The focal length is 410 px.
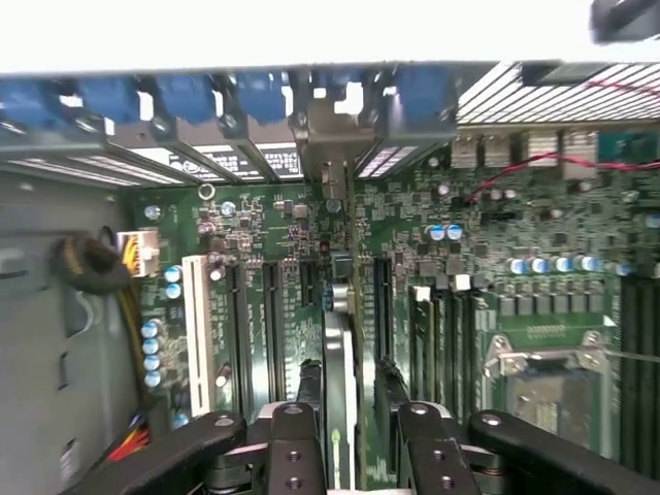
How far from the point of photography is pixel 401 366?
0.759ft

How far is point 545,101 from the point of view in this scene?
0.518 feet

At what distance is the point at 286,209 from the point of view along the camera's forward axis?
0.225 meters

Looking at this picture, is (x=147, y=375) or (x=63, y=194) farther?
(x=147, y=375)

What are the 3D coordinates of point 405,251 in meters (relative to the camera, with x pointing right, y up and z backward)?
(0.043, 0.001, -0.229)

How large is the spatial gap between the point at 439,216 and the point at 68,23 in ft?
0.627

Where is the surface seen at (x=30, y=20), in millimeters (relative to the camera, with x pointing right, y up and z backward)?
(-55, 43, -74)

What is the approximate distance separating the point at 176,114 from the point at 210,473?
3.50 inches

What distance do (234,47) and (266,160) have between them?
8.7 cm

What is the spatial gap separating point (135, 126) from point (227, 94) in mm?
28

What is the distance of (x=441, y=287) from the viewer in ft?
0.697

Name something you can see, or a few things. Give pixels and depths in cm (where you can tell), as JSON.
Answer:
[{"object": "green motherboard", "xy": [517, 258], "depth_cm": 23.0}, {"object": "gpu", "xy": [339, 352]}, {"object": "metal back brackets", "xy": [331, 134], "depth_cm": 11.8}]

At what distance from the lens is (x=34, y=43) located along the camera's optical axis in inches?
2.93

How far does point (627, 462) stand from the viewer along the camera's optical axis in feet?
0.780

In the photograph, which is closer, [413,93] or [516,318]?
[413,93]

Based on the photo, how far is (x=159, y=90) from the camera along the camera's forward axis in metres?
0.110

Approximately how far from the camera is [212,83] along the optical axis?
10.8cm

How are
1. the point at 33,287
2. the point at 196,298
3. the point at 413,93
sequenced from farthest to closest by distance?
the point at 196,298, the point at 33,287, the point at 413,93
